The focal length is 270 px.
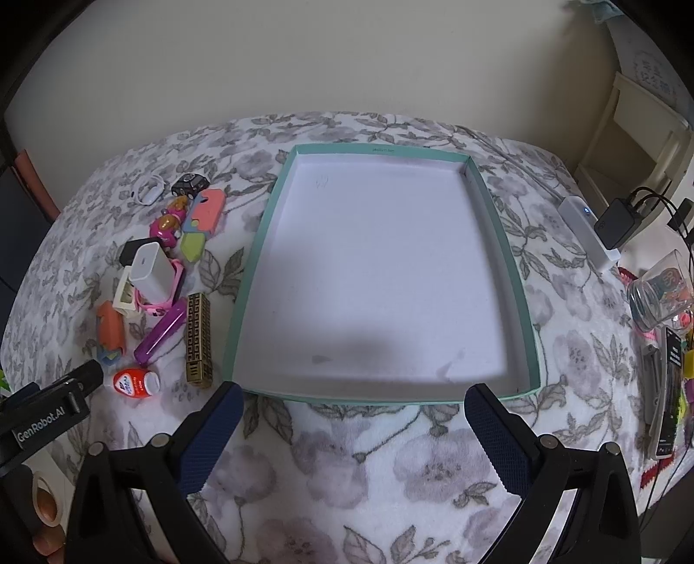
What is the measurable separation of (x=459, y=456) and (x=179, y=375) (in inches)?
9.32

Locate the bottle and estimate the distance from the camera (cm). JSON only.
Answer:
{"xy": [135, 382], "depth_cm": 16.7}

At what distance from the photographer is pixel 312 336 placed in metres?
0.207

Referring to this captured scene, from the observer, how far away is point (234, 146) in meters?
0.364

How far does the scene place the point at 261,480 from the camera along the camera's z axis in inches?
6.17

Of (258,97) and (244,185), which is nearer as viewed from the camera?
(244,185)

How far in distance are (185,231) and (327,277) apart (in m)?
0.172

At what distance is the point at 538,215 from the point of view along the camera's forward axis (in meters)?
0.277

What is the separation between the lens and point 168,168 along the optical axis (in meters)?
0.357

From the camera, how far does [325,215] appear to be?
10.48 inches

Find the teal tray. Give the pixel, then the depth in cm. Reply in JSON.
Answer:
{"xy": [260, 243], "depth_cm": 22.6}

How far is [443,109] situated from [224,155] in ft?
1.336

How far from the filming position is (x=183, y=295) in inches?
9.04

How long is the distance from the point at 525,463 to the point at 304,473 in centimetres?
15.3

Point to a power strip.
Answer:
(588, 232)

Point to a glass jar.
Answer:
[662,293]

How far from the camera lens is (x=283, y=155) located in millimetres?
333

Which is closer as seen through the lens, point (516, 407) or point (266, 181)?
point (516, 407)

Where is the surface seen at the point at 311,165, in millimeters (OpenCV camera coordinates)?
(-53, -183, 311)

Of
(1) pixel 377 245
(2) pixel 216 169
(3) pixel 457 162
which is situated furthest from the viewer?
(2) pixel 216 169

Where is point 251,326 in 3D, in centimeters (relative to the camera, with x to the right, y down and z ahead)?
(-8.4, 1.7, 21.1)
